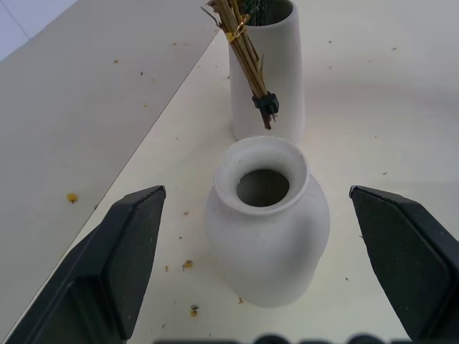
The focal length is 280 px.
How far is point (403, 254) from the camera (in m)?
0.073
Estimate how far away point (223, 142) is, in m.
0.317
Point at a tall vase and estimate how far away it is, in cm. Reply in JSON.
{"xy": [267, 218], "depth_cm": 12.6}
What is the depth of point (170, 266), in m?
0.245
